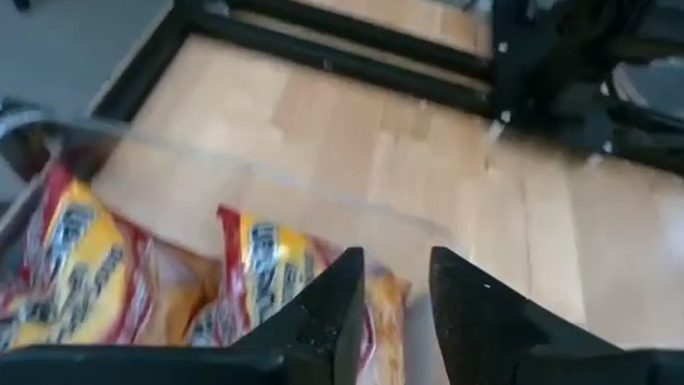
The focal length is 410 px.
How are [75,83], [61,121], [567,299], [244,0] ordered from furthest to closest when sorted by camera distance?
1. [75,83]
2. [244,0]
3. [567,299]
4. [61,121]

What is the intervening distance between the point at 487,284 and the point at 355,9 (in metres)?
0.44

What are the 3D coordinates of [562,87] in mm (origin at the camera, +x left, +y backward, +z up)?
(-199, -358, 94)

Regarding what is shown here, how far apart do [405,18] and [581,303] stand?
1.141 ft

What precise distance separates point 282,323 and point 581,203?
385 mm

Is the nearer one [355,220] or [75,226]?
[75,226]

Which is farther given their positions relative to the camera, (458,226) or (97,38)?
(97,38)

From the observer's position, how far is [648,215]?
1.244 feet

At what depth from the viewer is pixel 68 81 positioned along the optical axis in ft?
4.48

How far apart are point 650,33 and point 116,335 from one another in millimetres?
383

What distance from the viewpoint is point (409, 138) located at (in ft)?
1.24

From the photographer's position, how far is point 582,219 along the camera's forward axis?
36.2cm

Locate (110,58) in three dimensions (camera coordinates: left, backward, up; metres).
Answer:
(0.813, -1.453, 0.470)

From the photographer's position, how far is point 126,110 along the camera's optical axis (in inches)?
12.64

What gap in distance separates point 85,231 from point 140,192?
99 mm

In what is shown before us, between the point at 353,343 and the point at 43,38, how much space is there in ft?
5.92

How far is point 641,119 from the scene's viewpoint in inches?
16.30

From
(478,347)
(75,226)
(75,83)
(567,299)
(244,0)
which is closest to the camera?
(478,347)

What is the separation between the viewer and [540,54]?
0.43 metres

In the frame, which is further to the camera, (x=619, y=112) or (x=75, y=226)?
(x=619, y=112)

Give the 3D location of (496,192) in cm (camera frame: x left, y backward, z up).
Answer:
(-13.9, -36.0, 0.0)

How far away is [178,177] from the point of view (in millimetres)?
311

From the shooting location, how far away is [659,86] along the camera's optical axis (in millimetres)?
472
